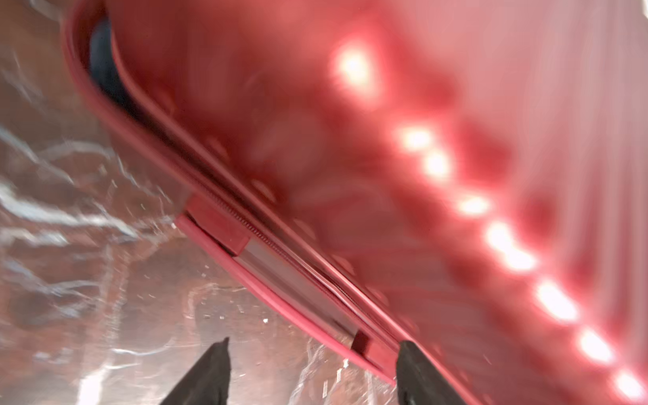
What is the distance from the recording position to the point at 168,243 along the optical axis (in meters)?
0.232

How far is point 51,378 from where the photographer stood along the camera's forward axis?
18.0 centimetres

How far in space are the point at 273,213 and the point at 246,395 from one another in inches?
7.85

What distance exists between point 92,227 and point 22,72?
120 mm

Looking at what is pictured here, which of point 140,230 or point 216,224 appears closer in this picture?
point 216,224

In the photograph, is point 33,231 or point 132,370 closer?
point 33,231

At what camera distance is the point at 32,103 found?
194 millimetres

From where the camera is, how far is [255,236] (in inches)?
6.54

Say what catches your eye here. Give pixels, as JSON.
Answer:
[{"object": "handle", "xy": [278, 300]}]

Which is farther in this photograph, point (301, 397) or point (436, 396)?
point (301, 397)

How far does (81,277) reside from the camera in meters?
0.196

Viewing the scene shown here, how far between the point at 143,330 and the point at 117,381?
0.036m

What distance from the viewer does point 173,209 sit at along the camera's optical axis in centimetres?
23.8

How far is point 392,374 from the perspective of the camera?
0.777 ft

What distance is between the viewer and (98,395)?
19.2cm

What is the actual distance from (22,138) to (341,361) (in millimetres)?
352

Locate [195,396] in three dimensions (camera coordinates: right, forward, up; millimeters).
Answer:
(-34, 68, -48)

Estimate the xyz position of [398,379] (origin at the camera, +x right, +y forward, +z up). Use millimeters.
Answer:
(26, 96, -59)
